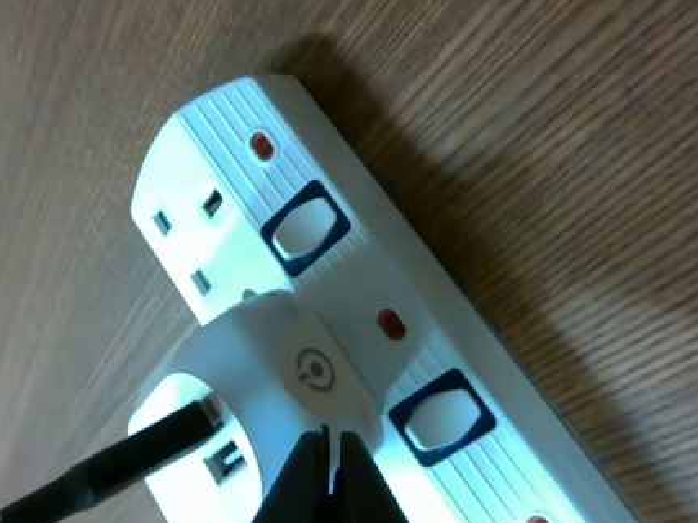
Which is at less depth: pixel (23, 13) or pixel (54, 309)?

Pixel (23, 13)

How far back from the lens is pixel (26, 208)? Don't use digits.

Twenty-seven centimetres

Let me check the distance from pixel (608, 464) to pixel (54, 309). Don't use digits.

Twenty-seven centimetres

What's the depth to pixel (608, 464)? Don't use digits.

Twelve centimetres

I'd like the distance from the camera to pixel (631, 456). Don't use digits.

Twelve centimetres

Pixel (638, 504) is less than 21 centimetres from camera, true?

Yes

Could you tell me how far apart pixel (26, 208) and pixel (23, 13) really are? Don't use digits.

Ten centimetres

Say the depth of pixel (581, 211). Don't use digits.

Eleven centimetres

